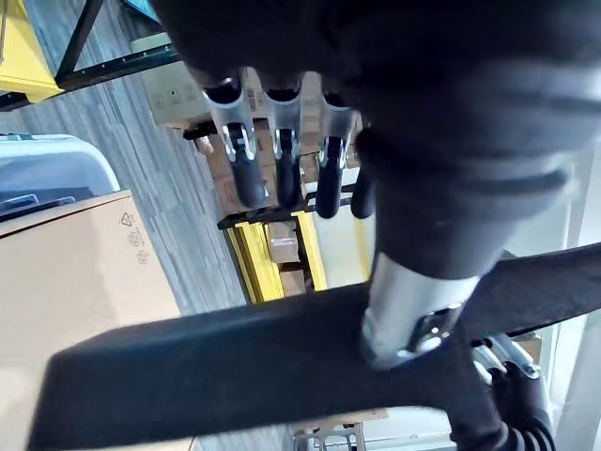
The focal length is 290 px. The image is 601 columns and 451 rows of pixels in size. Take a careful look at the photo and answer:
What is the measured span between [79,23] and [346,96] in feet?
2.680

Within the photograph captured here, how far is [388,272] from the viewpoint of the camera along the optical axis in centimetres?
8.3

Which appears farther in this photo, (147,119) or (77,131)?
(147,119)

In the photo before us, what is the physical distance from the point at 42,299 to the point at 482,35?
378 millimetres

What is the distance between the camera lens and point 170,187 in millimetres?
1325

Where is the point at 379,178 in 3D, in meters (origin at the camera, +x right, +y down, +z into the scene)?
(0.016, -0.015, 0.067)

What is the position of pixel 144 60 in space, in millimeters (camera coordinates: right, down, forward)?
(-355, -393, 616)

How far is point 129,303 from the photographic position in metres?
0.386

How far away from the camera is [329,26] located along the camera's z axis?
63 mm

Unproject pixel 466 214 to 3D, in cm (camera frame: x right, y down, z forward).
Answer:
(3.3, -0.6, 6.2)

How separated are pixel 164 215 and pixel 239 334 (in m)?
1.300

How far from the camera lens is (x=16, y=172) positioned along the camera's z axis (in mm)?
355

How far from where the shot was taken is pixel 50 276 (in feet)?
0.950

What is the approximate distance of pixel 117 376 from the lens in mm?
122

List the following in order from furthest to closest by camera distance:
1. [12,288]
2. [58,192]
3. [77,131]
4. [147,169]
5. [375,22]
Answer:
[147,169] > [77,131] > [58,192] > [12,288] > [375,22]

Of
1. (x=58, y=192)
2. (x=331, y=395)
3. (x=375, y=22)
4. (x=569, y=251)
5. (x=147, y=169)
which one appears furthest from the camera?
(x=147, y=169)

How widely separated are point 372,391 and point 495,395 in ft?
0.414

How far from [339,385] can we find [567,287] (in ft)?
0.405

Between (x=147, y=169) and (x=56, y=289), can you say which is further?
(x=147, y=169)

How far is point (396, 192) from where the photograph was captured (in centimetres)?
6.6

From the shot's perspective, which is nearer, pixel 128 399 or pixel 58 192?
pixel 128 399

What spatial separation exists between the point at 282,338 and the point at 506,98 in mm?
106

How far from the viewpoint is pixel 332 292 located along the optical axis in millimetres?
131
